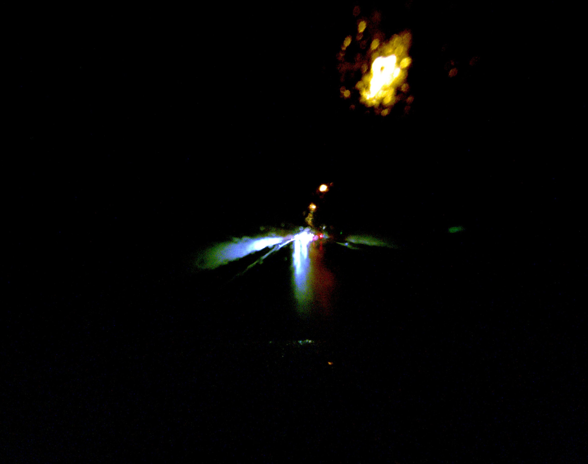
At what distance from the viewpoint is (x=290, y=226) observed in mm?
57570

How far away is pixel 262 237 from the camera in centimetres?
2048

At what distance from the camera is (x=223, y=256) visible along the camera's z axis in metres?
9.65

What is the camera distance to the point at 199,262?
24.0ft

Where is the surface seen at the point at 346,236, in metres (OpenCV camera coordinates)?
(7.44, 0.30, 30.08)

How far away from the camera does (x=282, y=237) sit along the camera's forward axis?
3934cm

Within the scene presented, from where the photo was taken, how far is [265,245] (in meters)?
21.4

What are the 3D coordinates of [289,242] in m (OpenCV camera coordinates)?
(-0.97, 1.40, 36.37)

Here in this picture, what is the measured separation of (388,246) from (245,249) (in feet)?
34.0

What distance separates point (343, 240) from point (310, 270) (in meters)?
23.2

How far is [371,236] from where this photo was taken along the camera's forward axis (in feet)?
63.0

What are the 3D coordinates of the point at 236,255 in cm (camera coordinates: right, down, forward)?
(-328, 117, 1147)

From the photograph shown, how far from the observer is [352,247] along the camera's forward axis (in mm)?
19738

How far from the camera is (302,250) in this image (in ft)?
61.0
